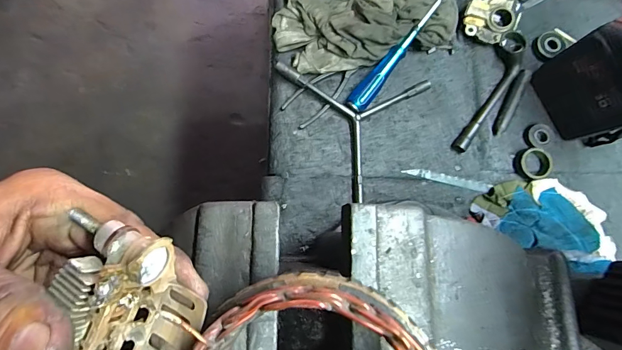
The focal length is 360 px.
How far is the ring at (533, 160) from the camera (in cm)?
47.7
